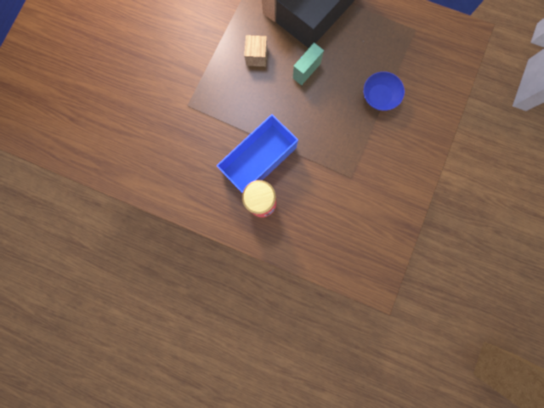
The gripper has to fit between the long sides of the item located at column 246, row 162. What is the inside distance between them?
approximately 8.0 centimetres
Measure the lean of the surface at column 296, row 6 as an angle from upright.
approximately 90 degrees
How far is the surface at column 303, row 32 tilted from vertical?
approximately 0 degrees
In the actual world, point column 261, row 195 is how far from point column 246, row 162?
approximately 15.8 centimetres
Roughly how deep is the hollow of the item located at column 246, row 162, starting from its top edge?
approximately 5.5 centimetres
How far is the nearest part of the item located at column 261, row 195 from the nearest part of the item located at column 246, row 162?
approximately 0.7 centimetres
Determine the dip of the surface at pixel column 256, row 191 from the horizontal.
approximately 0 degrees
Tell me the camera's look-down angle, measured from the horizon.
approximately 84 degrees
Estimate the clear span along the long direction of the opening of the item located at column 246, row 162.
approximately 16.6 centimetres
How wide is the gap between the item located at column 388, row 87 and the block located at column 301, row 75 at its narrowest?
approximately 12.0 centimetres
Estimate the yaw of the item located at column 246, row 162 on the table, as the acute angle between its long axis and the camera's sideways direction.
approximately 44 degrees
